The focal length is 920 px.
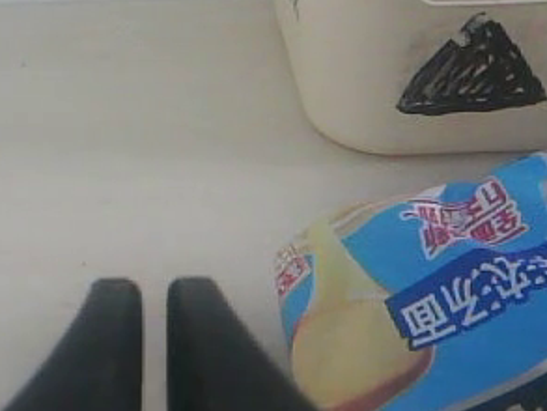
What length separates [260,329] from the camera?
391mm

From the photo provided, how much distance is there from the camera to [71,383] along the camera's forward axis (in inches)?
3.40

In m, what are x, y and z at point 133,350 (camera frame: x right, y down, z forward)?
(-0.014, 0.015, 0.094)

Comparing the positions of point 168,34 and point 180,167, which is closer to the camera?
point 180,167

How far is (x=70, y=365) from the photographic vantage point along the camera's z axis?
9.0 centimetres

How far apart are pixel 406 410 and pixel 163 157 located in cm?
26.2

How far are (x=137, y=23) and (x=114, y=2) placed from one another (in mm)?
42

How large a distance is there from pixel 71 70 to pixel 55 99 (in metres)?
0.04

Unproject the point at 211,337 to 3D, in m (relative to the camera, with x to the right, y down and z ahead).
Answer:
(-0.007, 0.014, 0.098)

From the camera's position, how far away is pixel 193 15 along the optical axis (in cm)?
64.4

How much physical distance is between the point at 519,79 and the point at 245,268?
166 millimetres

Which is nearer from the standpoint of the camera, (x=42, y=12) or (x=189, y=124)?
(x=189, y=124)

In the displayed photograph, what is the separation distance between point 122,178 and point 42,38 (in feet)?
0.60

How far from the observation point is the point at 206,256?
1.402 feet

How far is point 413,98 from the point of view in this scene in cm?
46.8

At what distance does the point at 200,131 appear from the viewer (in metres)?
0.52

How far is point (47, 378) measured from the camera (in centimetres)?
8.8

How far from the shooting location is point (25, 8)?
25.46 inches

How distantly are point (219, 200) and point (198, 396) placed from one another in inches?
14.84

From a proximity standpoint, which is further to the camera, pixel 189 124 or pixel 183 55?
pixel 183 55

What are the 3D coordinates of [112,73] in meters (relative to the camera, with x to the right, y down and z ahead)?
(-0.101, -0.083, 0.568)
